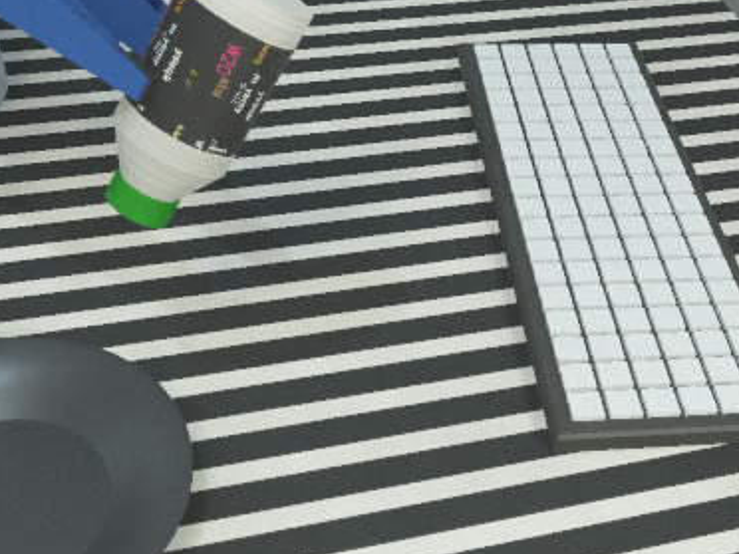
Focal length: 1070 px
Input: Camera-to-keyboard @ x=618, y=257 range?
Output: 23.4 in
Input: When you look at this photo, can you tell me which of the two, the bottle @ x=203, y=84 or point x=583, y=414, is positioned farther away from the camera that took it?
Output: point x=583, y=414
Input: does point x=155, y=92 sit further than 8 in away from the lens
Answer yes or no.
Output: yes
